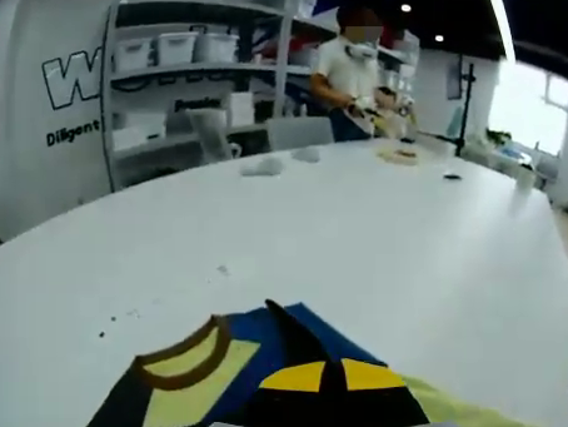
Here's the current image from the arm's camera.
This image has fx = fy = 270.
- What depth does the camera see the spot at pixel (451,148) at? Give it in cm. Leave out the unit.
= 145.7
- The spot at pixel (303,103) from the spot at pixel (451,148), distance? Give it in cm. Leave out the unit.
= 215.1
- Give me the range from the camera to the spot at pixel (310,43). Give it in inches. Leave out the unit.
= 111.0
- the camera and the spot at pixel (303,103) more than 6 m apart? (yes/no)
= no
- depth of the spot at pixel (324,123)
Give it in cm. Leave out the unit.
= 139.4
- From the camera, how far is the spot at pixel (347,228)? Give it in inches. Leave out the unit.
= 21.6
